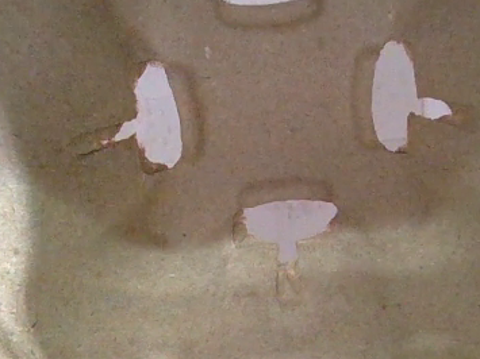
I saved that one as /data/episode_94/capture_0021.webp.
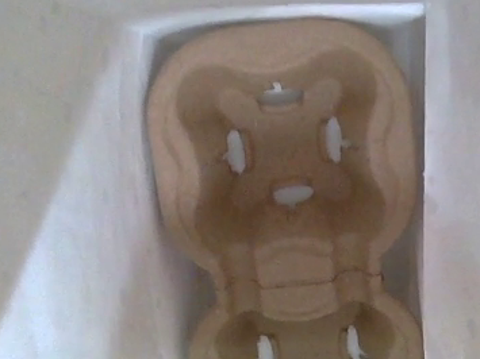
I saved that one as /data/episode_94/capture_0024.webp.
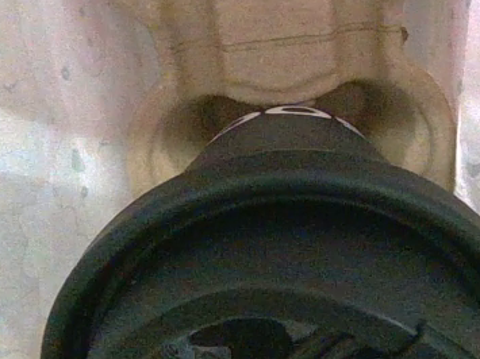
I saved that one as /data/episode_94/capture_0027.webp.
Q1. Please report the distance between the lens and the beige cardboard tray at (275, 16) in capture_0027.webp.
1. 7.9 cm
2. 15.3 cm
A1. 2

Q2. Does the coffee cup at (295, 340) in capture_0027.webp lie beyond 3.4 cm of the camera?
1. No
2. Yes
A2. 2

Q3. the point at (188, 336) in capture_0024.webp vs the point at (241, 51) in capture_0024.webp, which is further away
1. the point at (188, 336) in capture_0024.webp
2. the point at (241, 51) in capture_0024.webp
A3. 1

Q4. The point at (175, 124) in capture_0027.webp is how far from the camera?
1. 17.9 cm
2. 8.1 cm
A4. 1

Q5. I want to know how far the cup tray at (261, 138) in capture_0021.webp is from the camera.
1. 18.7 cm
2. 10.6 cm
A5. 2

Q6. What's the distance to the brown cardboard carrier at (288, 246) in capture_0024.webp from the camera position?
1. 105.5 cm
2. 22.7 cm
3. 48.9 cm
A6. 2

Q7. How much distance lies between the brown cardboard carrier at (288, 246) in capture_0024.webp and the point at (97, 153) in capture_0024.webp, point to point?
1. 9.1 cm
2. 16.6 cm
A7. 1

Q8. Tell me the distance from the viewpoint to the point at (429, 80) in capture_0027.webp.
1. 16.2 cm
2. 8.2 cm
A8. 1

